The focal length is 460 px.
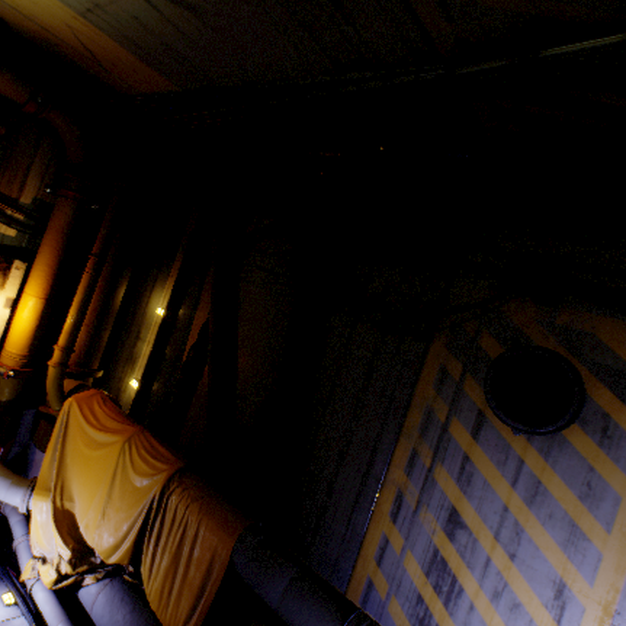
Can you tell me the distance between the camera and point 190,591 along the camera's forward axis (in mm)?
5007

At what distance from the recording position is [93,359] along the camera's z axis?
7611mm

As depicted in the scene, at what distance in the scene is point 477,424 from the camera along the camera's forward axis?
5.03 metres

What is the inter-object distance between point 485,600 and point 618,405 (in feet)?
7.02

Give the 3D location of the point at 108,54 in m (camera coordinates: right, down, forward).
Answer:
(-2.78, -3.49, 5.74)

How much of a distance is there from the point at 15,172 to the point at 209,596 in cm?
650

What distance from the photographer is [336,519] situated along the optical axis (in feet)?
18.5

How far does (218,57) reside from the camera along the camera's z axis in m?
5.00

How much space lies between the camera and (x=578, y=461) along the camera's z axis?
454cm

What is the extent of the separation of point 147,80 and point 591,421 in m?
6.67

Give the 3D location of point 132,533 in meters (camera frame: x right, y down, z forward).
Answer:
(-2.24, 2.69, 5.60)

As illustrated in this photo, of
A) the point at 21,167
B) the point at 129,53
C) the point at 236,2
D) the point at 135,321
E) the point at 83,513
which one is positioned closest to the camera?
the point at 236,2

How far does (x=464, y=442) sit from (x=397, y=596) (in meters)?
1.74

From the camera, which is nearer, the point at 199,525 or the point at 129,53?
the point at 199,525

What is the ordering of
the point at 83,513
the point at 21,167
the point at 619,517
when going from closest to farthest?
the point at 619,517
the point at 83,513
the point at 21,167

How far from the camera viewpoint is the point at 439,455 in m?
5.17

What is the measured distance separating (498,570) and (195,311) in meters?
5.29

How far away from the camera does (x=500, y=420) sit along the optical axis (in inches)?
193

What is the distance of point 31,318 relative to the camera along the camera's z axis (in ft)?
22.5

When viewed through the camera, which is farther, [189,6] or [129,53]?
[129,53]

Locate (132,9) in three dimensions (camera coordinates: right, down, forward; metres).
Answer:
(-1.91, -3.19, 4.48)

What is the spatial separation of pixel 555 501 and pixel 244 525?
294 cm

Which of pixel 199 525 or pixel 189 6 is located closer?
pixel 189 6
